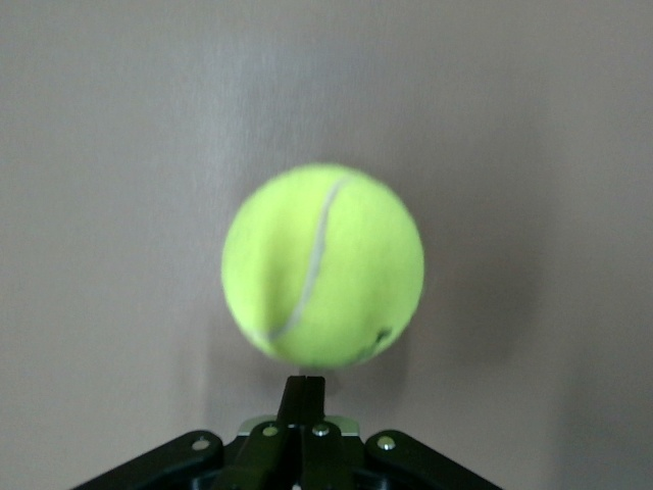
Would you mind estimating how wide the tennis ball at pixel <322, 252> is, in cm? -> About 6.7 cm.
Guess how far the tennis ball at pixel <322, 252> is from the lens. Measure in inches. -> About 4.8 in.
